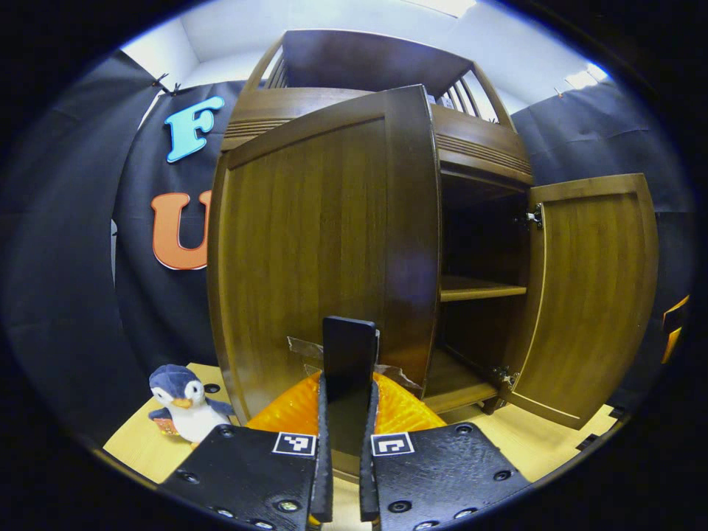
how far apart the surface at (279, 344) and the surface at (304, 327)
about 3.9 cm
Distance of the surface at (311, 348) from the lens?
about 18.5 cm
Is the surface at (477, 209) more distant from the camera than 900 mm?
nope
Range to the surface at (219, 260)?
about 24.4 cm
